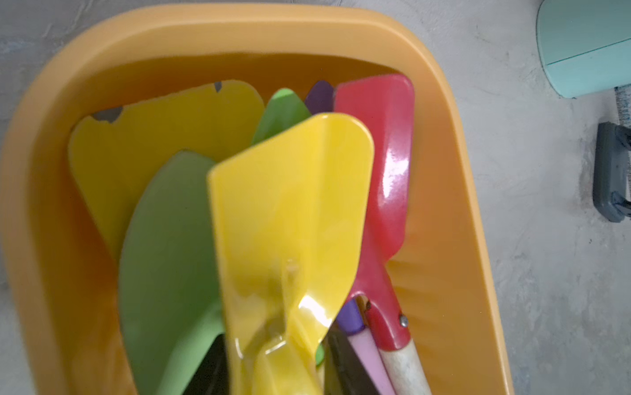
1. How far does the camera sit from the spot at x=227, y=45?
9.5cm from the camera.
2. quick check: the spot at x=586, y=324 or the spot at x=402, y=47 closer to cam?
Closer: the spot at x=402, y=47
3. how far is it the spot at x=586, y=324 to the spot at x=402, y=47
They're about 38.6cm apart.
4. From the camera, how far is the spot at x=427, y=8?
23.6cm, roughly.
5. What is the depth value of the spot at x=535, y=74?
About 32.4cm.
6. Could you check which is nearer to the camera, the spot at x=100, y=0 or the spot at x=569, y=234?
The closer one is the spot at x=100, y=0.
